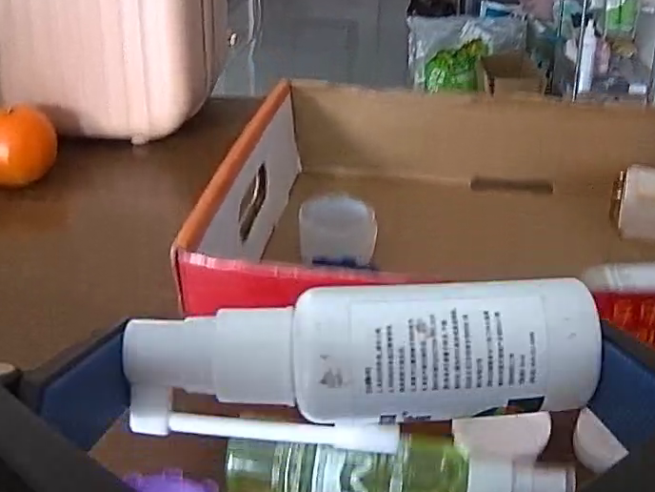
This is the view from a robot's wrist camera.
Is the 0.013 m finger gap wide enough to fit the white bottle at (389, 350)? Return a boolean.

false

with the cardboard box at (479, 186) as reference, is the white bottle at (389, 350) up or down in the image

down

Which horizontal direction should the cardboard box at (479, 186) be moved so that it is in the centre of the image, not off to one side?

left

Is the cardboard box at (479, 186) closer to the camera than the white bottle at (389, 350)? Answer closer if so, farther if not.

farther

